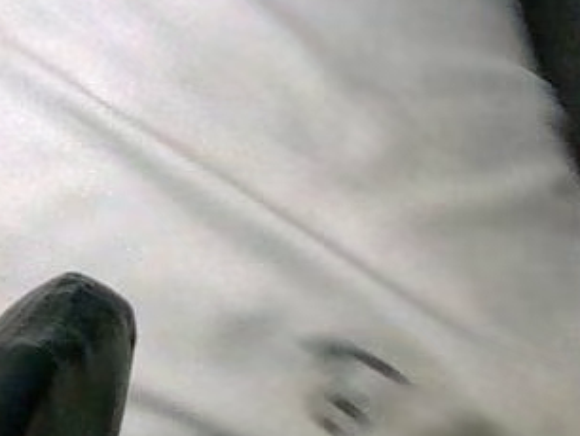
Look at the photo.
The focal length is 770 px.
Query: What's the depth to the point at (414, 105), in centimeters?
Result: The point at (414, 105) sits about 32.3 cm away.
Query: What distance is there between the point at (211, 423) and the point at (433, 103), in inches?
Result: I get 6.5 in.
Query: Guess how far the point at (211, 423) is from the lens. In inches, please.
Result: About 9.6 in.
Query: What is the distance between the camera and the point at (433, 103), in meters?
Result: The camera is 0.329 m from the point at (433, 103).
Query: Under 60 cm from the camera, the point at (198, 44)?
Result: yes
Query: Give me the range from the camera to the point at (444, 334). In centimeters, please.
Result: I'd say 25.5 cm.
